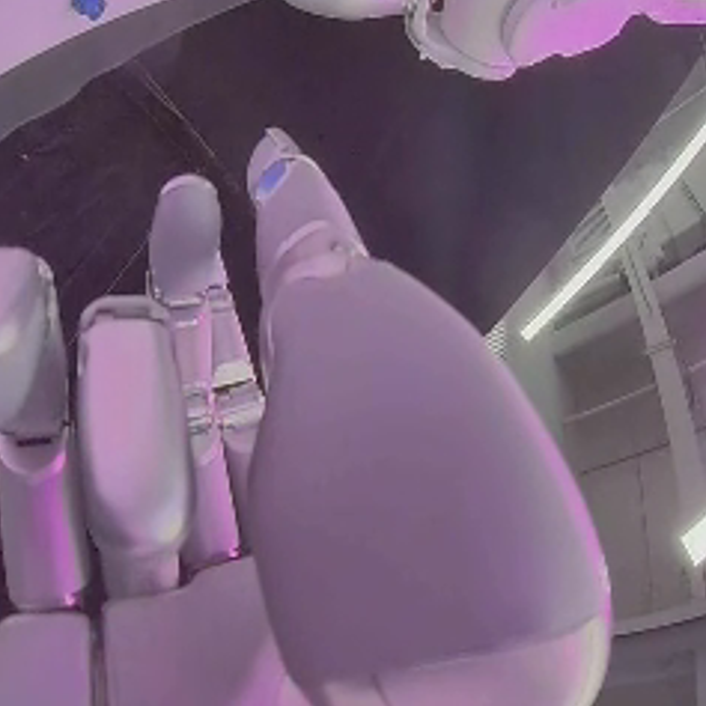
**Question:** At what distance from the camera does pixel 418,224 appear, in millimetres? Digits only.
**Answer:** 1174

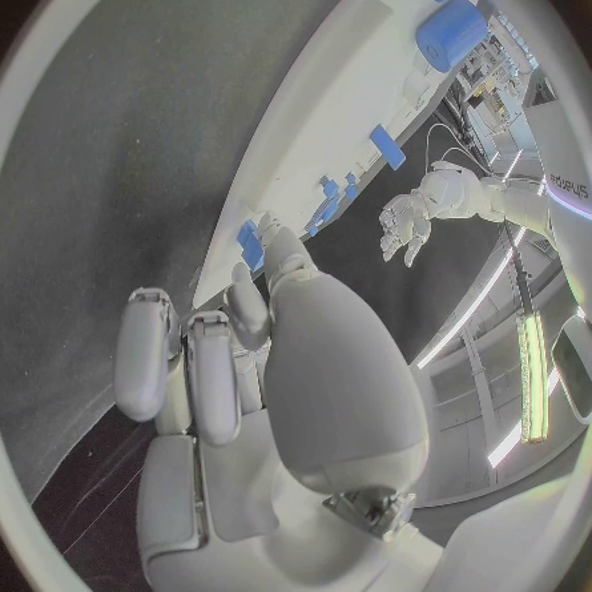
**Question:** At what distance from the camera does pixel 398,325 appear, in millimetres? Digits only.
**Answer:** 1161

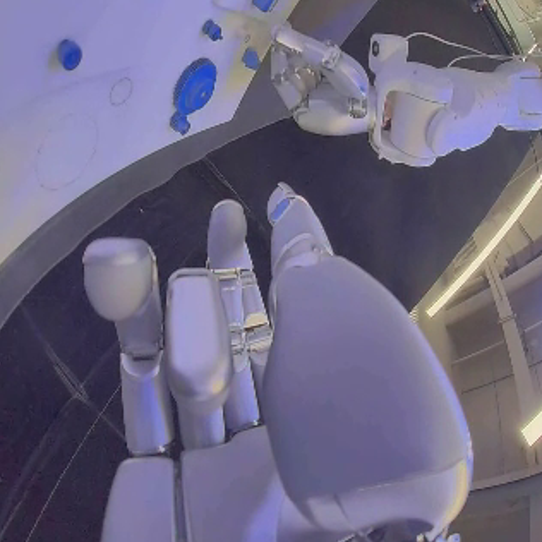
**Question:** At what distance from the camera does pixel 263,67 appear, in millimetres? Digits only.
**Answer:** 352

